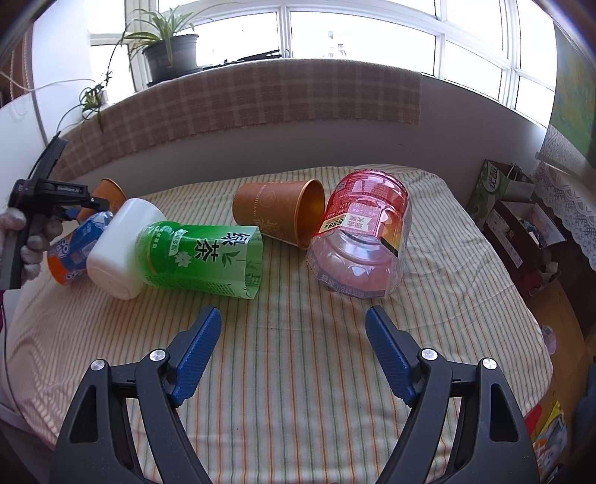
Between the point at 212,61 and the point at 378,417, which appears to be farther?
the point at 212,61

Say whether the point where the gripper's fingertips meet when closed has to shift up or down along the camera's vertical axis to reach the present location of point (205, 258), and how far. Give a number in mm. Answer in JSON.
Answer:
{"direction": "up", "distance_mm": 29}

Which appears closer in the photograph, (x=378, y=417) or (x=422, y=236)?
(x=378, y=417)

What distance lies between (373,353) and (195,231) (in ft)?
0.566

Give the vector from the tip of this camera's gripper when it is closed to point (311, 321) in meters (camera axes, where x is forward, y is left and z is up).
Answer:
(0.052, -0.013, -0.023)

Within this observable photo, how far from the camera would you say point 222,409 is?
13.1cm

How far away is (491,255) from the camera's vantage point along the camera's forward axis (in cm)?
21.2

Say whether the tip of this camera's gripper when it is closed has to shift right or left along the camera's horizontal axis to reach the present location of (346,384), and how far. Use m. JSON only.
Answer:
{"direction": "right", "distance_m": 0.037}

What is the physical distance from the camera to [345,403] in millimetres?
133

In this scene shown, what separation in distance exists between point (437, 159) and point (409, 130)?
125 millimetres

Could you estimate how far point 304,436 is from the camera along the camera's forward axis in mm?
116

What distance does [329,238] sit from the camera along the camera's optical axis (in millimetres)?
187

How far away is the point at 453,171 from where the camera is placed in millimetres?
488

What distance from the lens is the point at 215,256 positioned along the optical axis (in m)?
0.165

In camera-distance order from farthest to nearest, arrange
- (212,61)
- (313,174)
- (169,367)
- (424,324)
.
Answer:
(212,61) → (313,174) → (424,324) → (169,367)

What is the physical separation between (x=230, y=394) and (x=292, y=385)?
0.047 m

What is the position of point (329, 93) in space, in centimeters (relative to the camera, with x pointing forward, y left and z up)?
(35.3, -6.5, 28.7)

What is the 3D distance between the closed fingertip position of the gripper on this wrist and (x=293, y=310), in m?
0.061

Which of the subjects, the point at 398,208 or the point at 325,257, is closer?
the point at 398,208

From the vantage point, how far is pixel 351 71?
0.321m

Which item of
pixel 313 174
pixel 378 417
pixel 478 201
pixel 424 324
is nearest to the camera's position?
pixel 378 417

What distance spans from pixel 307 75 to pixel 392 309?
39.5 cm

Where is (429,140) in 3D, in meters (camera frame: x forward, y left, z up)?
(0.424, -0.314, 0.250)

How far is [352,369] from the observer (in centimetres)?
15.1

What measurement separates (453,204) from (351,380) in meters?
0.296

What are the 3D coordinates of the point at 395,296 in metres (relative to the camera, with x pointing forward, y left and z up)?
(0.189, -0.091, -0.044)

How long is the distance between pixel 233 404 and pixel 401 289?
6.77 inches
